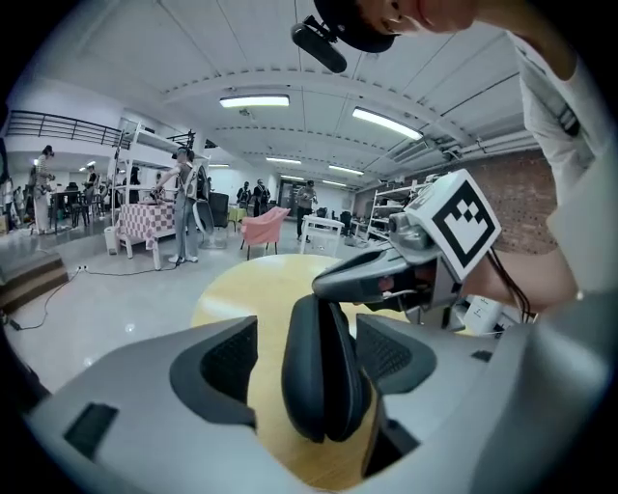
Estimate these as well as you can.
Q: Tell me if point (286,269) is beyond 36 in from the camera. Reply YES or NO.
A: NO
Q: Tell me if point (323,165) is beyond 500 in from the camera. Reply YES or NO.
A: NO
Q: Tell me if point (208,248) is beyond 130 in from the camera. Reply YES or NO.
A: NO
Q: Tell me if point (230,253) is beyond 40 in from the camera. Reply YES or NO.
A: YES
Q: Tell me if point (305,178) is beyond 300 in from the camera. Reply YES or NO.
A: NO
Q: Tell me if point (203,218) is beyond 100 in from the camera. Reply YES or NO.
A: NO
